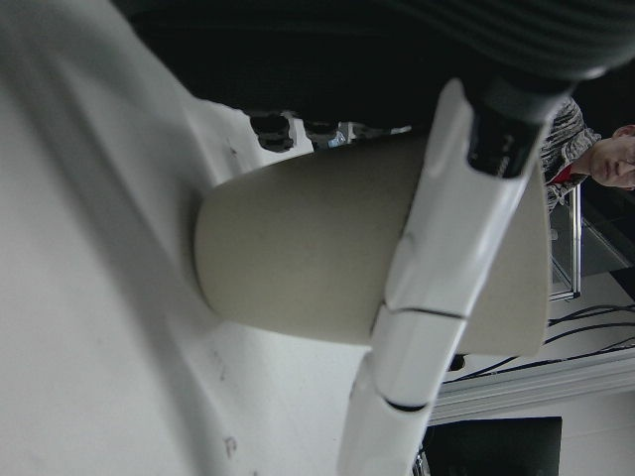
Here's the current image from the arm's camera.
1. What's the camera depth reading for the spot at pixel (x=47, y=337), in cm?
9.1
2. What's the camera depth reading for the spot at pixel (x=452, y=114), in cm?
7.5
3. What's the camera depth reading for the spot at pixel (x=558, y=107), in cm?
7.1
4. What's the camera depth reading for the spot at pixel (x=200, y=328), in cm?
15.7
5. What's the camera depth reading for the spot at pixel (x=406, y=307), in cm?
9.0
6. What's the camera depth reading for the spot at pixel (x=351, y=104), in cm?
9.8
